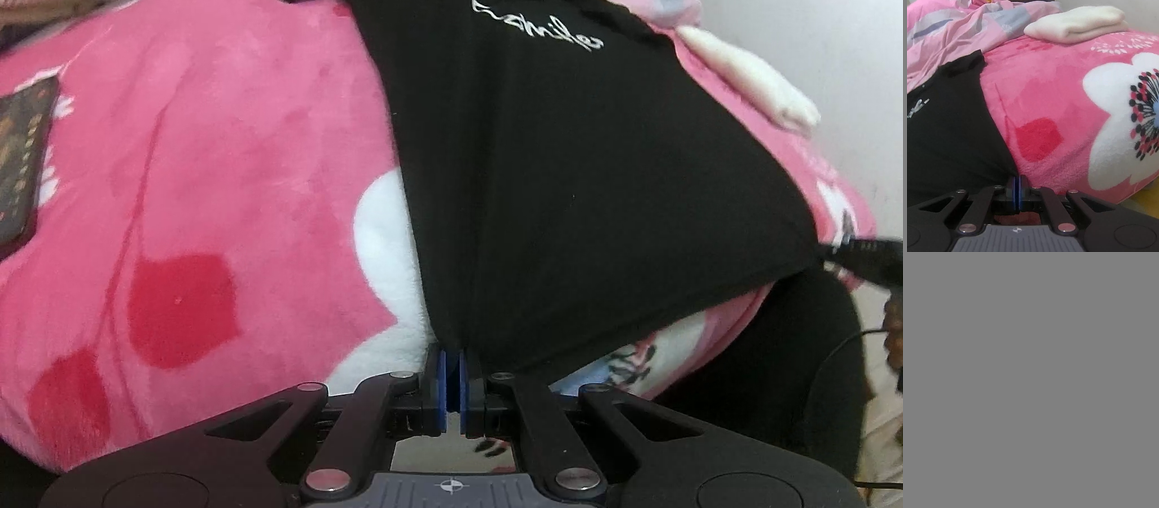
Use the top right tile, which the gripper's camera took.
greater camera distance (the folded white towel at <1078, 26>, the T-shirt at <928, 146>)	The folded white towel.
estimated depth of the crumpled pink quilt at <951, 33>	57.0 cm.
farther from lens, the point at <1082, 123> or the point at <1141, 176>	The point at <1141, 176>.
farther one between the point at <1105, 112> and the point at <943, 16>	The point at <943, 16>.
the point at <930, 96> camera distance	40.1 cm.
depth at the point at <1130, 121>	17.6 cm.
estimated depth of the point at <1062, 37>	34.2 cm.
